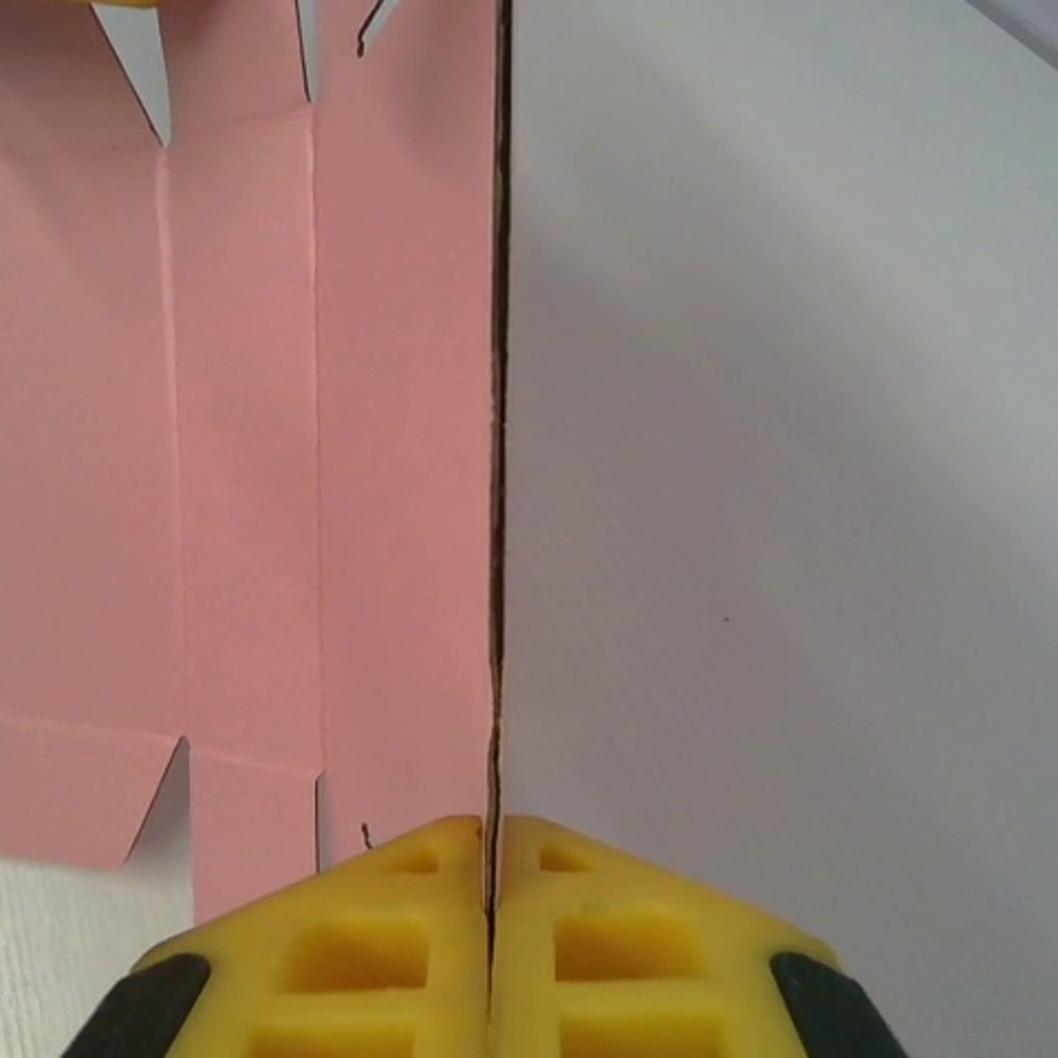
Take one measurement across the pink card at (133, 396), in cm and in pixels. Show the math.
Physical size ≈ 16.5 cm
Endpoints: (133, 95), (133, 838)
Apparent size = 838 − 95 = 743 px
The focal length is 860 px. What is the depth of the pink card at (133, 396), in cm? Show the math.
Distance = focal length × physical size / apparent size = 860 × 16.5 / 743 = 19.1 cm
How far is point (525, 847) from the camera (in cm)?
8.3
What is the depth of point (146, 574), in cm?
19.0
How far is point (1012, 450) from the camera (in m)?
0.304
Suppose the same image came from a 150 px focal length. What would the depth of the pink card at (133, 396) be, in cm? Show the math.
Distance = focal length × physical size / apparent size = 150 × 16.5 / 743 = 3.3 cm
